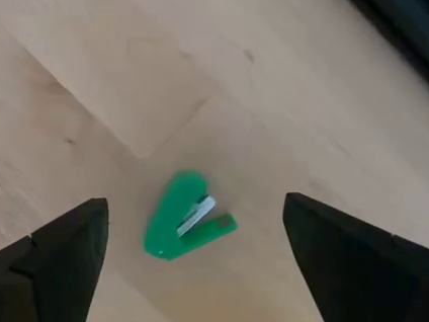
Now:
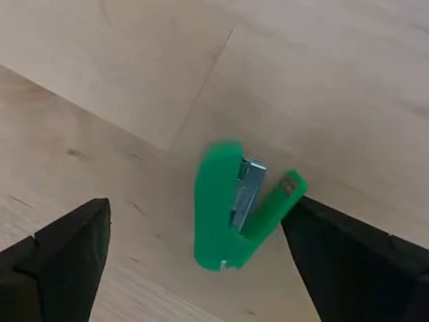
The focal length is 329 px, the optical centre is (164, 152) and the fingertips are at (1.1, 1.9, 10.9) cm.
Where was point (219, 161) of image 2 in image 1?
[188, 187]
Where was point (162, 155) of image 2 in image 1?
[138, 163]
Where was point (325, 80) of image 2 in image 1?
[265, 146]
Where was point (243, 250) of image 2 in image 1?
[177, 250]
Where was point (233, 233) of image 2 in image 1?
[175, 236]
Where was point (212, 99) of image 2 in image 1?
[188, 137]
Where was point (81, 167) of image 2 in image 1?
[71, 154]
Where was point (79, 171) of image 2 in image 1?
[69, 157]
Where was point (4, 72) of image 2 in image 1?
[34, 62]
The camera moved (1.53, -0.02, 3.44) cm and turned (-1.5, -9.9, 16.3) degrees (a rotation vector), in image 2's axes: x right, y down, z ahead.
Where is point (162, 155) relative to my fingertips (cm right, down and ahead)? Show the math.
Same point in image 1: (138, 163)
Lens distortion: small
Corrected for the turn = (138, 163) rotated by (1.5, 9.9, -16.3) degrees = (197, 153)
Shift in x = 197 - 162 = 35 px
Pixels from centre = 197 - 164 = 33 px
Depth = (focal length · move right - pixels from centre · move ahead) / shift = (329 · 1.53 - 33 · 3.44) / 35 = (503.37 - 113.52) / 35 = 389.85 / 35 = 11.1 cm
Right of the camera = (x - centre x) · depth / focal length = (162 - 164) · 11.1 / 329 = -0.1 cm
Down from the camera = (y - centre y) · depth / focal length = (155 - 152) · 11.1 / 329 = 0.1 cm
Offset = (right, down, depth) - fingertips = (-0.1, 0.1, 11.1) - (1.1, 1.9, 10.9) = (-1.2, -1.8, 0.2) cm
Would closing now pinch that exact spot? maybe
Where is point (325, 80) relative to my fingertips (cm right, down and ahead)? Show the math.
Same point in image 1: (265, 146)
Lens distortion: small, but the parallax is too slight for a reliable depth
Depth by eye ≈ 9.6 cm
Right of the camera = (x - centre x) · depth / focal length = (325 - 164) · 9.6 / 329 = 4.7 cm
Down from the camera = (y - centre y) · depth / focal length = (80 - 152) · 9.6 / 329 = -2.1 cm
Offset = (right, down, depth) - fingertips = (4.7, -2.1, 9.6) - (1.1, 1.9, 10.9) = (3.6, -4.0, -1.3) cm
Would closing now pinch that exact spot? no
